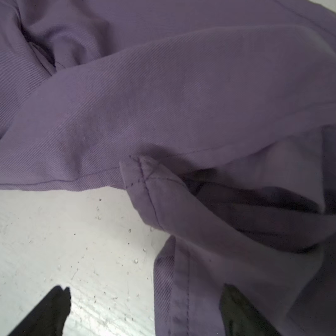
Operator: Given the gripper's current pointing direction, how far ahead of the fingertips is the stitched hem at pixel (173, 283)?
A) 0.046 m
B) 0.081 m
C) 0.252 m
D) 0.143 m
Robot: A) 0.046 m
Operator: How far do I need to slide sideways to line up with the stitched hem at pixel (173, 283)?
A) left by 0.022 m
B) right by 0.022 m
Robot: B) right by 0.022 m
